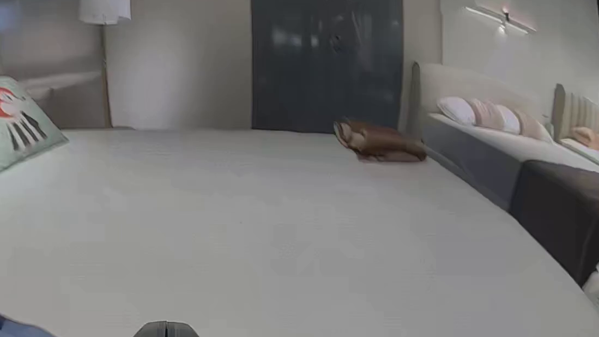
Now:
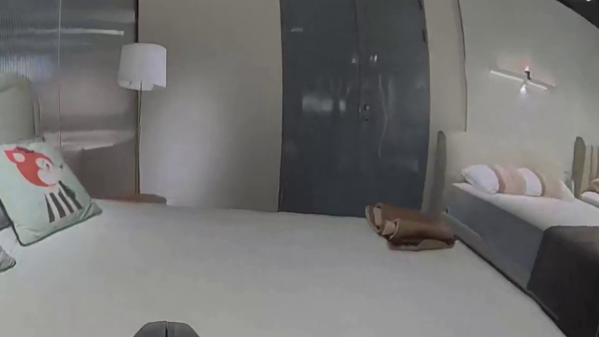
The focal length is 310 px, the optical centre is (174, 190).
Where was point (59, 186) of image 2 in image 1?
[21, 116]
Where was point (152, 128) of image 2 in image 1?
[120, 64]
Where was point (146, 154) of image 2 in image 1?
[116, 91]
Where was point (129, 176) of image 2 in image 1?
[100, 114]
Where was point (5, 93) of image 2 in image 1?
out of view
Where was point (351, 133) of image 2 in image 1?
[322, 62]
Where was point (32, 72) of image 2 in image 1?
out of view
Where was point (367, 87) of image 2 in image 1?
[338, 16]
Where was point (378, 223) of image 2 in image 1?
[346, 137]
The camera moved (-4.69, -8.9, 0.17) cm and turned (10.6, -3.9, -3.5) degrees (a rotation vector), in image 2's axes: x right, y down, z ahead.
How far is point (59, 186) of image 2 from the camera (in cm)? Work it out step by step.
In image 1: (21, 116)
Lens distortion: too large to triangulate
Estimated depth ≈ 111.1 cm
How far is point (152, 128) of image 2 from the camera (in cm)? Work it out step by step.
In image 1: (120, 64)
Lens distortion: too large to triangulate
Estimated depth ≈ 300.1 cm
